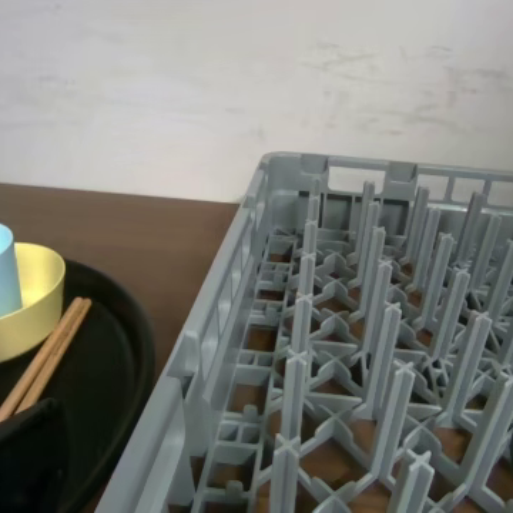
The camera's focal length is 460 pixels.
<question>How far do I need to slide sideways to line up with the round black tray at 101,382 in mm? Leave out the unit. Count left as positive.</question>
<answer>+136</answer>
<question>Robot, how far forward along the tool axis is the round black tray at 101,382 from your fingertips in mm? Leave out the unit.</question>
<answer>189</answer>
